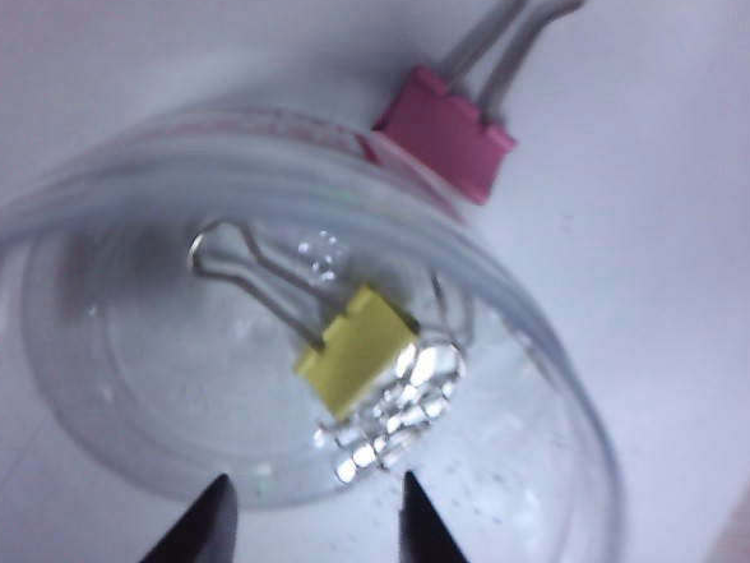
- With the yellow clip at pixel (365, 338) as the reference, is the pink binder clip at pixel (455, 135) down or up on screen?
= up
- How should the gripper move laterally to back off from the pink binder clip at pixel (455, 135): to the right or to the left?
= left
